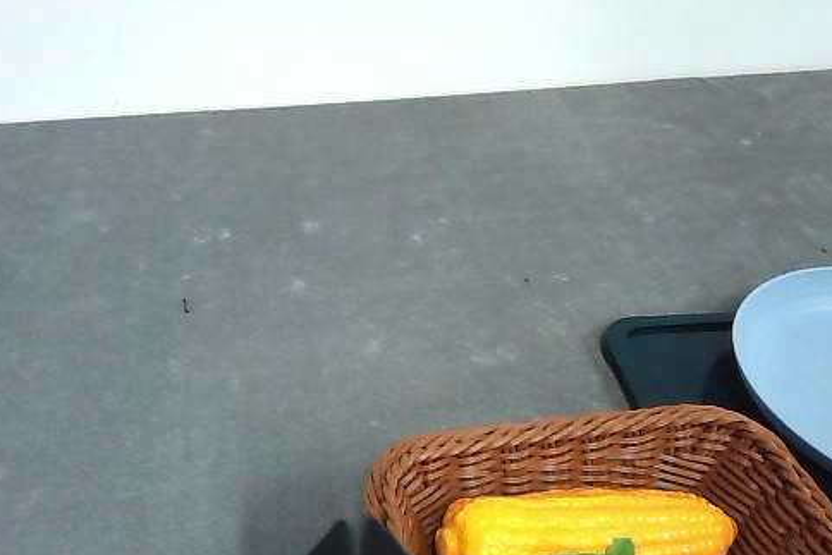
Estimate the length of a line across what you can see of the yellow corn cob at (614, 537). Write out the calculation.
Real span ≈ 13.8 cm
Opposite edges: (438, 551), (736, 529)
Span in pixels = √((736 - 438)² + (551 - 529)²) = 299 px
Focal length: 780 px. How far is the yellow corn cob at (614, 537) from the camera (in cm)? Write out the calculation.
Distance = focal length × real span / span in pixels = 780 × 13.8 / 299 = 36.0 cm
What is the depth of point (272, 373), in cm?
48.7
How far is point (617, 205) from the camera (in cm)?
63.4
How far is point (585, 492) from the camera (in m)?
0.354
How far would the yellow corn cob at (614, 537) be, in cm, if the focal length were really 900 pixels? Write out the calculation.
Distance = focal length × real span / span in pixels = 900 × 13.8 / 299 = 41.5 cm
